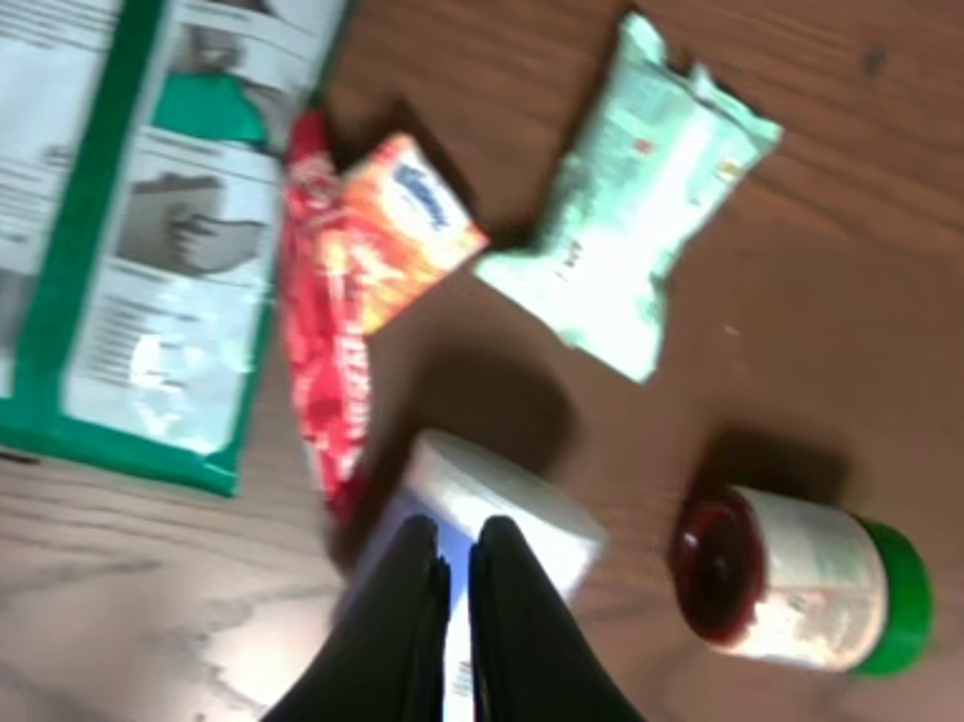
- the red packet @ <328, 355> width (real) (millimetres): 26
- the orange Kleenex packet @ <419, 235> to the red packet @ <328, 355> straight line (millimetres): 56
